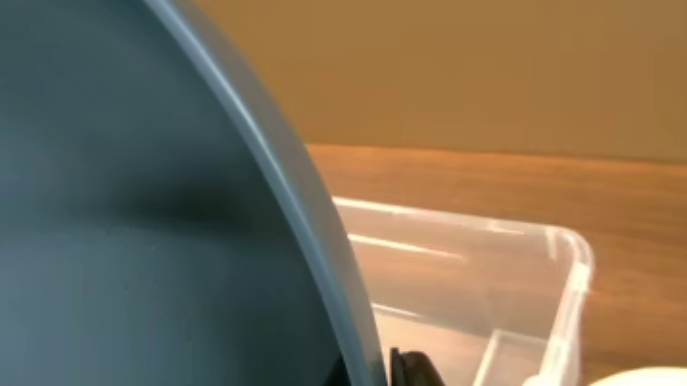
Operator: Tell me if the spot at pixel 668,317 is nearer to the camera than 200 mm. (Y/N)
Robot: N.
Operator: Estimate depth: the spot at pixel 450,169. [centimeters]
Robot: 69.4 cm.
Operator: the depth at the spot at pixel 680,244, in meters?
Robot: 0.525 m.
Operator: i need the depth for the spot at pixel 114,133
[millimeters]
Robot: 120 mm.
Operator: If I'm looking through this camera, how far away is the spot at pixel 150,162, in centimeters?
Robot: 11.9 cm.
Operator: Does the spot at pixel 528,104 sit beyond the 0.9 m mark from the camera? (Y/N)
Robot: N.
